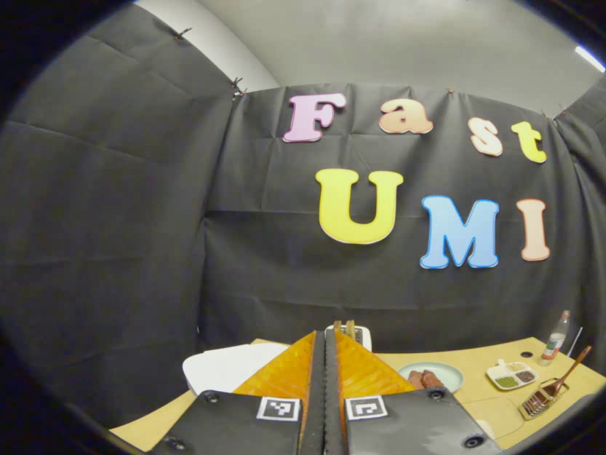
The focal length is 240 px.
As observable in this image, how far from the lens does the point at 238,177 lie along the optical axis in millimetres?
1046

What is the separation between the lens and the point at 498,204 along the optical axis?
0.686 meters

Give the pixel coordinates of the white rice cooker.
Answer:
(222,367)

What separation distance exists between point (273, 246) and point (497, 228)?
3.010 feet

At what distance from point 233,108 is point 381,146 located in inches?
36.21

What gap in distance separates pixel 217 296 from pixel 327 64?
9.581 feet

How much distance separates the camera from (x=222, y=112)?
43.90 inches

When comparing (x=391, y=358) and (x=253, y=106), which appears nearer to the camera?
(x=391, y=358)

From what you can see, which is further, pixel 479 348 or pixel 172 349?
pixel 172 349

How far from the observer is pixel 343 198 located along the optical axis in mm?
882

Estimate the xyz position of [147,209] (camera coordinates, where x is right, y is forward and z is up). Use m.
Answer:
(-0.598, 0.745, 0.081)

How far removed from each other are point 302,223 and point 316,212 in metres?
0.071

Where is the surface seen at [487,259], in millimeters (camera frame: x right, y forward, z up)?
(692, 670, -136)

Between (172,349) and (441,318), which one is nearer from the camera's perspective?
(441,318)

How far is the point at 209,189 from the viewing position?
1.081 m

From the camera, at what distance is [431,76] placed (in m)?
1.760

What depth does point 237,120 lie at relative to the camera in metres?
1.161

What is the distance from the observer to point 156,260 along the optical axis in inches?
30.94
